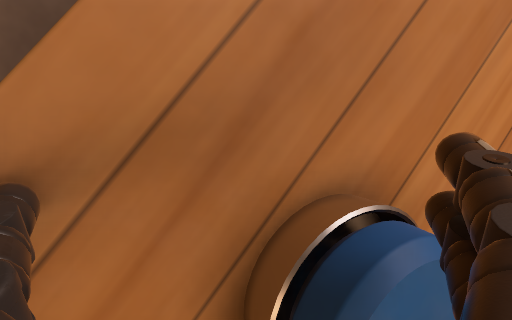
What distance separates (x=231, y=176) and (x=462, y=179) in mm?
103

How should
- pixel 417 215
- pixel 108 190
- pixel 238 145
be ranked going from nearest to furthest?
pixel 108 190 < pixel 238 145 < pixel 417 215

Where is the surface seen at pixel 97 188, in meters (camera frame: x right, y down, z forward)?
(-0.065, 0.012, 0.144)

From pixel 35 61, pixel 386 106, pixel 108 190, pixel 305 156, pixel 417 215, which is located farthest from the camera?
pixel 417 215

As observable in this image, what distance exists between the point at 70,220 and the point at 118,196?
2.0 cm

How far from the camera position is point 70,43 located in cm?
12.8

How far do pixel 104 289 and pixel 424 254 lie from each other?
145 millimetres

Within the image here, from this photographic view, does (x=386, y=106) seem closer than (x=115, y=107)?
No

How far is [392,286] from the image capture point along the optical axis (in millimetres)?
149

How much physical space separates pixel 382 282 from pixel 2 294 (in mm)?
134

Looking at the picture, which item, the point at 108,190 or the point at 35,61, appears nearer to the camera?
the point at 35,61

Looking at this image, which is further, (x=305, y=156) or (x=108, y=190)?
(x=305, y=156)

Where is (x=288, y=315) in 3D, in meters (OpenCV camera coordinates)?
(0.019, 0.093, 0.209)

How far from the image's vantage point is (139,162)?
15.0 cm

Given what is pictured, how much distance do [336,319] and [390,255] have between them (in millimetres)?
37

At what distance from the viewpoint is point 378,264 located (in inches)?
6.02

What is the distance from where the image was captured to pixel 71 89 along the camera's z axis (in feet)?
0.432

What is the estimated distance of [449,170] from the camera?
0.110 m

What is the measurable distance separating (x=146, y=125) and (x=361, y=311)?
0.120 m

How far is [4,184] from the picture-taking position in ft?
0.391

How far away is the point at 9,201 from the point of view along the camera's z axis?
0.107 metres

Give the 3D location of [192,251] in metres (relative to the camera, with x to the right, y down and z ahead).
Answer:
(-0.031, 0.045, 0.172)

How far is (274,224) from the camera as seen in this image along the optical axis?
0.194 meters
